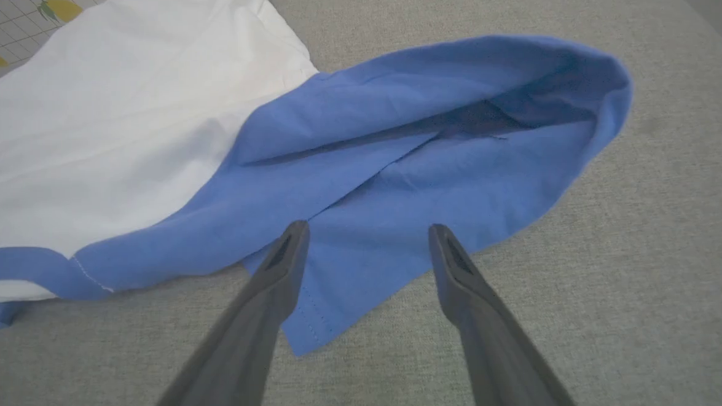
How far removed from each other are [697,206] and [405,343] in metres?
0.171

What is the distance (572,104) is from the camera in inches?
5.49

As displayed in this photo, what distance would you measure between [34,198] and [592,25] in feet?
1.262

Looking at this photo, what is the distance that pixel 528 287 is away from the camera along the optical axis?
0.147 meters

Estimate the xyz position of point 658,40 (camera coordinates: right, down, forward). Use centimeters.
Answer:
(21.5, -11.7, 20.9)

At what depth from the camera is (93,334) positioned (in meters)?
0.153

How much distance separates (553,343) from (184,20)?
0.359m

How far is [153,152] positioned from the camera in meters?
0.163

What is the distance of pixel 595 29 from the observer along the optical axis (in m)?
0.217

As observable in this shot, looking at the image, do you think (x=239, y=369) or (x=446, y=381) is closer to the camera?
(x=239, y=369)

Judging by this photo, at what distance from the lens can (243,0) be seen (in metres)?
0.261

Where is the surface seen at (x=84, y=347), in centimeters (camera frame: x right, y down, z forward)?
(-14.4, 7.6, 15.1)

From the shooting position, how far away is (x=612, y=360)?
13.1 centimetres

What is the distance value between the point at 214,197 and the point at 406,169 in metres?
0.106

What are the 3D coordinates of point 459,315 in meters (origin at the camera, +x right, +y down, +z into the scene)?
(0.026, 0.030, 0.081)

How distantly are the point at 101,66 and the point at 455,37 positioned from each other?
285mm

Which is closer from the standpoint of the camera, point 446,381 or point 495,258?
point 446,381

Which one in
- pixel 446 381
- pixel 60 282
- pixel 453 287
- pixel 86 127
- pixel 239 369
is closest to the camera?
pixel 239 369

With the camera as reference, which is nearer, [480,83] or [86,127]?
[480,83]

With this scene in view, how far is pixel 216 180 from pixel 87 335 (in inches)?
4.15

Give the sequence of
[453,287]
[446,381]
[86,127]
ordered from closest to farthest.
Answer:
[453,287]
[446,381]
[86,127]

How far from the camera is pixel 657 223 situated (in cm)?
15.3

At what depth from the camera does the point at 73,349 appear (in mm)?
151
